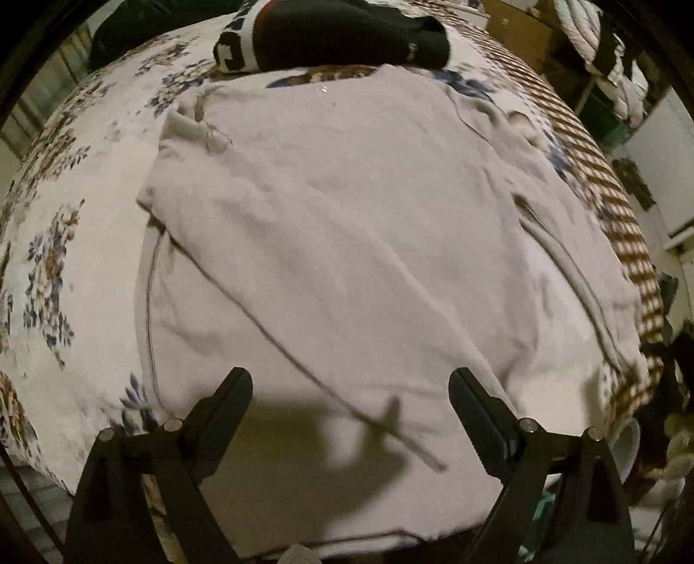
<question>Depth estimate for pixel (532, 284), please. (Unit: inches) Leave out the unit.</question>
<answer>8.2</answer>
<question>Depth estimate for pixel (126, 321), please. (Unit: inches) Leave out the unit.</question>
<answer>8.9</answer>
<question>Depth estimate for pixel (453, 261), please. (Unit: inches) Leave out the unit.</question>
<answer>8.7</answer>
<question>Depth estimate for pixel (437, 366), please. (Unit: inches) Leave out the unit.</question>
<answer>7.2</answer>
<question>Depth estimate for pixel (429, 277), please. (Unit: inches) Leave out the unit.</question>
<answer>8.4</answer>
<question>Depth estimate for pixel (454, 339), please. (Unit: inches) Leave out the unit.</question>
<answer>7.2</answer>
